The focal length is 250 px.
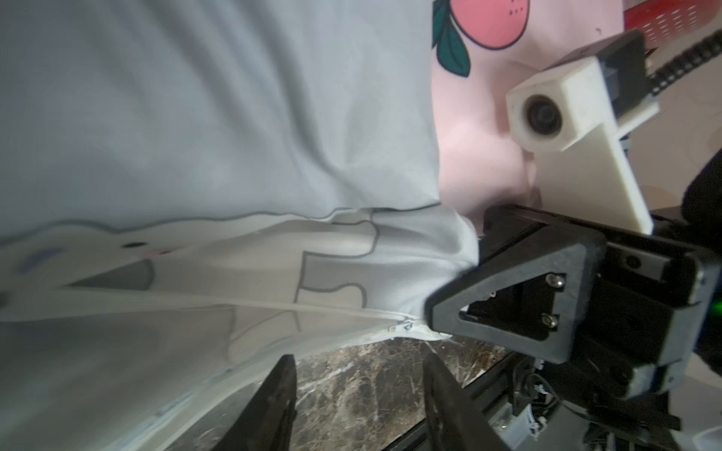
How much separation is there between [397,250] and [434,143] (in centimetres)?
4.9

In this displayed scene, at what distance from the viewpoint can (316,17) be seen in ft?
0.23

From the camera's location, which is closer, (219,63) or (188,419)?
(219,63)

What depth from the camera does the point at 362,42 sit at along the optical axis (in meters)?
0.08

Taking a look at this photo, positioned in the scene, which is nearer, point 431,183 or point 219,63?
point 219,63

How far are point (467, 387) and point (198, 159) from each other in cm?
34.8

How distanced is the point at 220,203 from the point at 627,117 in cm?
17.2

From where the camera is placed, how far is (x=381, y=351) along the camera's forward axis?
22.3cm

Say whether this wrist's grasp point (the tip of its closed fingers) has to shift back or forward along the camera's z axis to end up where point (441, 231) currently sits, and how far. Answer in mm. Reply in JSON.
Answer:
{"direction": "forward", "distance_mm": 28}

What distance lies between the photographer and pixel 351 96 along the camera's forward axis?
0.08 metres

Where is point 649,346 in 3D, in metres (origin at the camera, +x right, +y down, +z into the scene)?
(0.127, 0.050, 0.110)

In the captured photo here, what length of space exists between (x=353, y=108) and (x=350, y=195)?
3.1cm

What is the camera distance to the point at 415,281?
12.5cm

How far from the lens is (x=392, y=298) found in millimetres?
125

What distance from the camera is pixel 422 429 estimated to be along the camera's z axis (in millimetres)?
252

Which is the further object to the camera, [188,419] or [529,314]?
[529,314]

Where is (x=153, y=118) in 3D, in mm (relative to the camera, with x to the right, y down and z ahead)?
(-57, -27, 69)

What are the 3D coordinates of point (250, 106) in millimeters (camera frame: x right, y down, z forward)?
(-32, -33, 75)

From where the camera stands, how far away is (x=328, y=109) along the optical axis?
0.08 meters

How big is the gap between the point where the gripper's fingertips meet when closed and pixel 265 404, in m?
0.04

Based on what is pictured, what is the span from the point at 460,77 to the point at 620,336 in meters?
0.14

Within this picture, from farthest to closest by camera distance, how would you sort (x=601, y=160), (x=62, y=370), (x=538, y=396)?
(x=538, y=396) → (x=601, y=160) → (x=62, y=370)

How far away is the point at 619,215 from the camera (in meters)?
0.12

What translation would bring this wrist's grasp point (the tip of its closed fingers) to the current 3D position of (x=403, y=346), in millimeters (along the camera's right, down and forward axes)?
(43, 58, 144)

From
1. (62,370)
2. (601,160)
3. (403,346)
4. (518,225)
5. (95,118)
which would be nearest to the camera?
(95,118)

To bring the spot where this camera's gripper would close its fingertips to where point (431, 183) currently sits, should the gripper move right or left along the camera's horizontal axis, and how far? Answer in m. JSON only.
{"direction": "right", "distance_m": 0.032}

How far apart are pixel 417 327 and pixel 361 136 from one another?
0.305 feet
